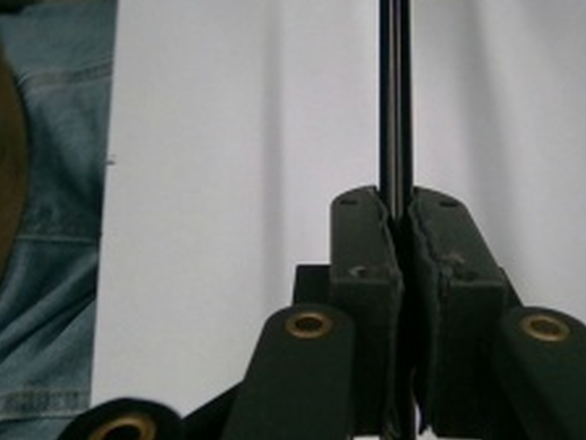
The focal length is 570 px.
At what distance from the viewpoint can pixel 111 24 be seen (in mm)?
348

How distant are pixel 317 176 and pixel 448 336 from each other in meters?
0.12

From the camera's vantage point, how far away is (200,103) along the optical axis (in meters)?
0.21

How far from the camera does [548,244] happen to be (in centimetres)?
17.2

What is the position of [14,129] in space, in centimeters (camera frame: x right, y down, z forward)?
(-14.8, -4.9, 31.3)

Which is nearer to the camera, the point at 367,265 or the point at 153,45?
the point at 367,265

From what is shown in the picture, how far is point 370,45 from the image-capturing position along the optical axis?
0.21m

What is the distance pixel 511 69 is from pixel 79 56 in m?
0.26

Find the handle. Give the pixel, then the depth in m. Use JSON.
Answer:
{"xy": [391, 61], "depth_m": 0.106}

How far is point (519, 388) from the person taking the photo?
0.06 meters

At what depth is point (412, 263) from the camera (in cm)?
8.9

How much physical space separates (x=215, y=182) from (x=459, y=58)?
0.10m

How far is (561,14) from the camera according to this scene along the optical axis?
7.94 inches

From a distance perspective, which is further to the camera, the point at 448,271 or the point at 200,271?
the point at 200,271

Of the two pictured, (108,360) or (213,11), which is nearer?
(108,360)

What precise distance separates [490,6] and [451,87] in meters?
0.04

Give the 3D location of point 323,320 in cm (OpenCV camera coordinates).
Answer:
(0.4, 1.3, 7.3)

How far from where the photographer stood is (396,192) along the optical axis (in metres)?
0.10
